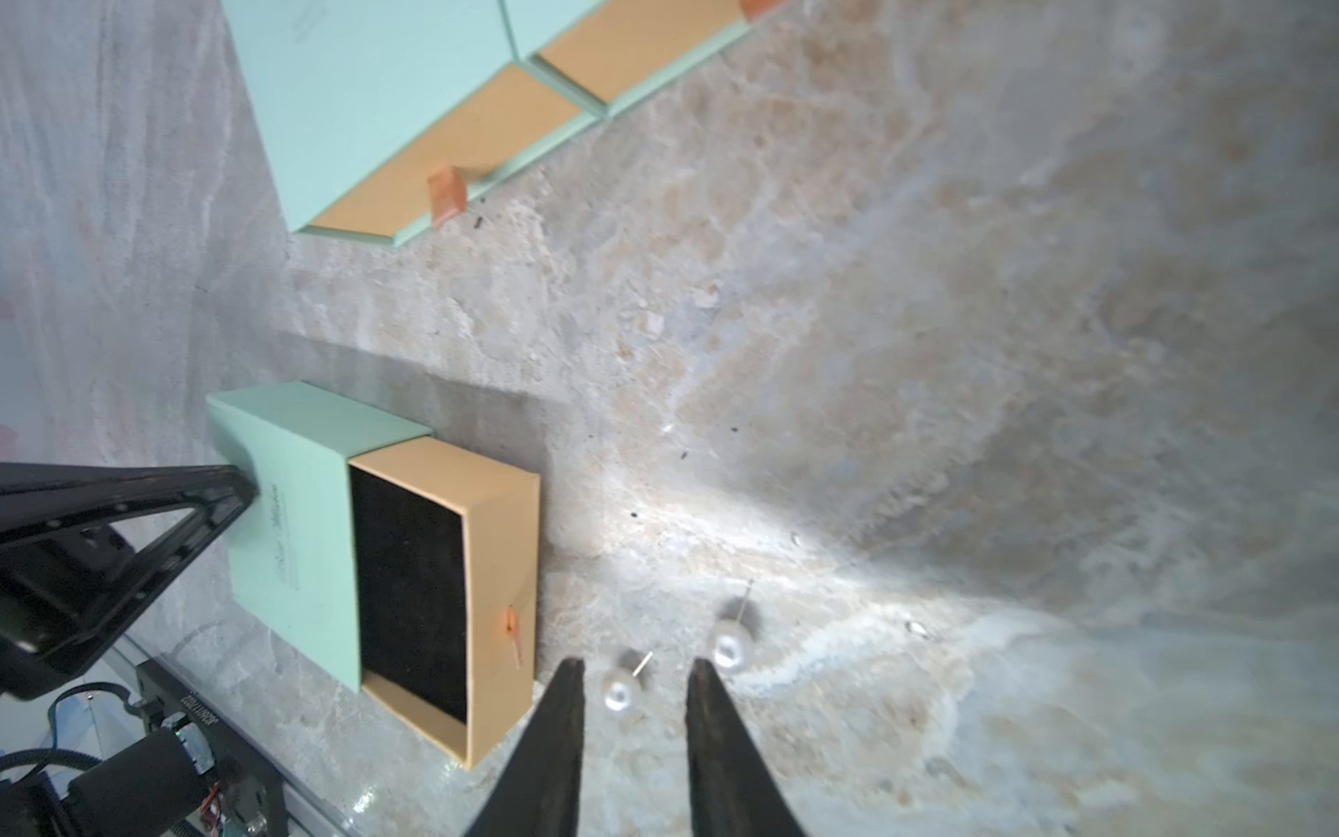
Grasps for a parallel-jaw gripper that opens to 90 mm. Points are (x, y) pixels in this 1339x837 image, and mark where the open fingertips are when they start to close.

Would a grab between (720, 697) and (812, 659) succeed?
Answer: No

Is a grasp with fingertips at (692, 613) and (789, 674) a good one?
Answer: No

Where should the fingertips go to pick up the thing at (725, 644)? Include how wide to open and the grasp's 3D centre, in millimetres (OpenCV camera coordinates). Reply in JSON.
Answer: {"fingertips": [[697, 663], [784, 618]], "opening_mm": 33, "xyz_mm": [28, 60, 135]}

